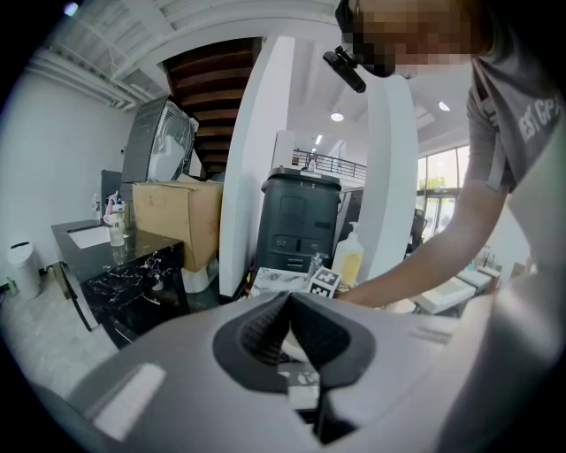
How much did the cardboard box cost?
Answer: The photo doesn't show what the box cost, so I can't tell.
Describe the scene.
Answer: A person in a grey T-shirt reaches across a bright room with white walls and pillars. A large dark container, a pump bottle of yellowish liquid and a brown cardboard box are in view. To the left is a dark marbled counter with bottles on it, and wooden stairs rise behind.
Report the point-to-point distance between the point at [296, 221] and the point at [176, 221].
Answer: ~70 centimeters.
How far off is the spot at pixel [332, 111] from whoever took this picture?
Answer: ~433 centimeters.
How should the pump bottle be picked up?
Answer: Upright, gripping its body, not the pump.
